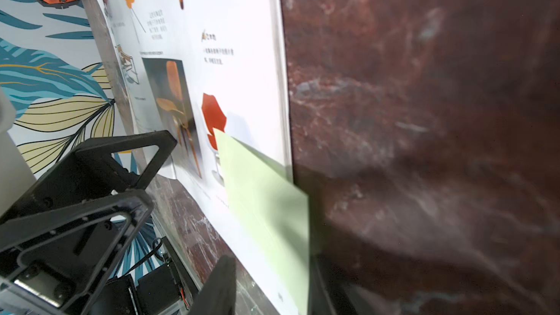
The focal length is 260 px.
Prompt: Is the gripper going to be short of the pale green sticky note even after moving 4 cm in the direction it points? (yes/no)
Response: no

